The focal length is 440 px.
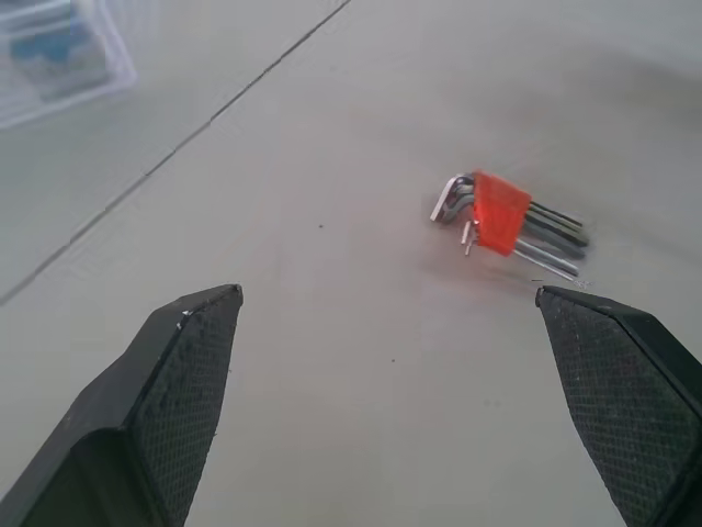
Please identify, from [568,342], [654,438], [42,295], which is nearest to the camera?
[654,438]

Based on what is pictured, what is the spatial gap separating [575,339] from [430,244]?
116mm

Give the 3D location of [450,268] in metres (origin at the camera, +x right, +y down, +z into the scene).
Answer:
(0.045, 0.002, 0.194)

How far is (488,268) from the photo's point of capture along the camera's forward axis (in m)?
0.194

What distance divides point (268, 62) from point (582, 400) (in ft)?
0.872

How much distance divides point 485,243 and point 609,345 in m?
0.104

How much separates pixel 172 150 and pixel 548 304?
0.206 metres

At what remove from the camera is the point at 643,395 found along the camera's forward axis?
0.067 meters

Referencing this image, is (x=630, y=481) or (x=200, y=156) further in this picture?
(x=200, y=156)

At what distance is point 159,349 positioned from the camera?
0.066 m

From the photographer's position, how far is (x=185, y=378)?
7.0 centimetres

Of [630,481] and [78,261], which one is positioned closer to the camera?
[630,481]

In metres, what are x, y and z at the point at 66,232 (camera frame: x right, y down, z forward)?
(-0.134, -0.015, 0.202)

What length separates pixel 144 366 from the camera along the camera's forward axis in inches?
2.49

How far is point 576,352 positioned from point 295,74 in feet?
0.792

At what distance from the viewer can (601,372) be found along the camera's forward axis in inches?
3.06

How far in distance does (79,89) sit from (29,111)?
0.095 feet

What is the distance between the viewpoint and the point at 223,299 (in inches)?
3.51

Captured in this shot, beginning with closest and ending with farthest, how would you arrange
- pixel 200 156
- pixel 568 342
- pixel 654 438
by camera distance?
pixel 654 438 → pixel 568 342 → pixel 200 156

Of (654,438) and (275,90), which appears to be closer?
(654,438)

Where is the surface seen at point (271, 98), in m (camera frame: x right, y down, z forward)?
(-0.046, -0.099, 0.256)

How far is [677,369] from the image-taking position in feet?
0.208

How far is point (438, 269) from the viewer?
19.4 cm
